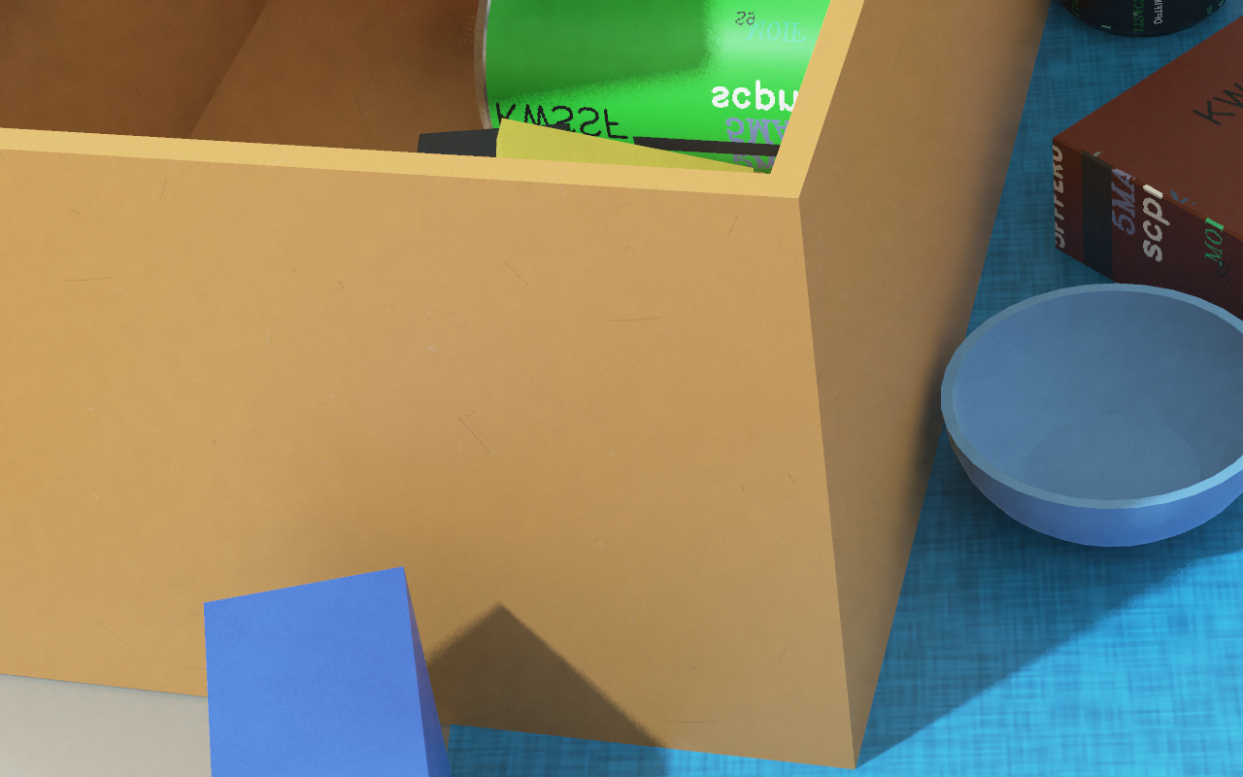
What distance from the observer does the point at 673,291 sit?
0.617 meters

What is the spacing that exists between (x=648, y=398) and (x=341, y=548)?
9.8 cm

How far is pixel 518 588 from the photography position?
27.18 inches

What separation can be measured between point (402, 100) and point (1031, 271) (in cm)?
21.3

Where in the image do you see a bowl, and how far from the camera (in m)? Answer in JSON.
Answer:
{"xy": [1102, 412], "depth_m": 0.780}

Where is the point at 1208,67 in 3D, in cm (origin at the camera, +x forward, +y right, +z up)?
(82.8, 16.3, 8.9)

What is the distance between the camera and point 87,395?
68.3cm

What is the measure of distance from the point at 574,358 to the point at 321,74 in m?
0.330

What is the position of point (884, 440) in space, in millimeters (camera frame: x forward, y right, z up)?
(707, 62, -12)

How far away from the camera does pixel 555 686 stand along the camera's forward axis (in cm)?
71.0

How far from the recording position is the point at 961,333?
80.9 centimetres

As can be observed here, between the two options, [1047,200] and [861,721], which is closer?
[861,721]

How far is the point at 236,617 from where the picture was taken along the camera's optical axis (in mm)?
664

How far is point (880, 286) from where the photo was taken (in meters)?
0.686

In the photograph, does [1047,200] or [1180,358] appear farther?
[1047,200]

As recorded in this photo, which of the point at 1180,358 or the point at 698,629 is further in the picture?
the point at 1180,358

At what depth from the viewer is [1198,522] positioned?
727mm

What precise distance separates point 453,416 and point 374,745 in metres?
0.076
